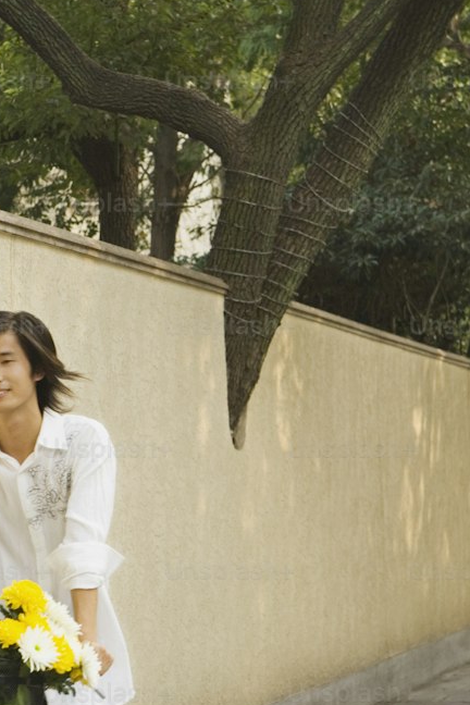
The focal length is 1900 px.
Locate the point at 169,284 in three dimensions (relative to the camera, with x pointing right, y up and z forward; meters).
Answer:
(-0.33, 0.34, 9.59)

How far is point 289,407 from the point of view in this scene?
37.8 feet

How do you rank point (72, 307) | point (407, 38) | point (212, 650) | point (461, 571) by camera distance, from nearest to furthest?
point (72, 307) < point (212, 650) < point (407, 38) < point (461, 571)

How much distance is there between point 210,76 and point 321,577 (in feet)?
24.3

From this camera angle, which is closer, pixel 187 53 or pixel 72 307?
pixel 72 307

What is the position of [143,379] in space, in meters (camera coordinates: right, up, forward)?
(-0.44, -0.13, 9.13)

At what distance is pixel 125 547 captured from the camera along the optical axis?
863 cm

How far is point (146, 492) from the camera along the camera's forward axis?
900 centimetres

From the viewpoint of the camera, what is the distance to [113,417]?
865 centimetres

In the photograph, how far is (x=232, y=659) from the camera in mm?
10228

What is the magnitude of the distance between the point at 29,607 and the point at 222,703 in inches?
229

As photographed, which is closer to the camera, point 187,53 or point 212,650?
point 212,650

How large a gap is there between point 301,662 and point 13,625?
7.47 meters

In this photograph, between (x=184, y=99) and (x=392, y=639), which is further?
(x=392, y=639)

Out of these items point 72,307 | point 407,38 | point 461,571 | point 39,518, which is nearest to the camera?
point 39,518

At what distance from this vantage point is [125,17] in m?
13.8

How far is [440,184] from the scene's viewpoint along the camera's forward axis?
758 inches

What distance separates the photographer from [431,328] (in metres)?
20.8

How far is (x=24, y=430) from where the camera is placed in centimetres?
482

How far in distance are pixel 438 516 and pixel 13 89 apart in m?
5.06

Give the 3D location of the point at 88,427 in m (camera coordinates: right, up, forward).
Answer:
(-0.37, -0.19, 4.81)

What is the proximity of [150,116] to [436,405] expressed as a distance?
5.80 meters

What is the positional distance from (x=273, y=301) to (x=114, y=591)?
2.68 m
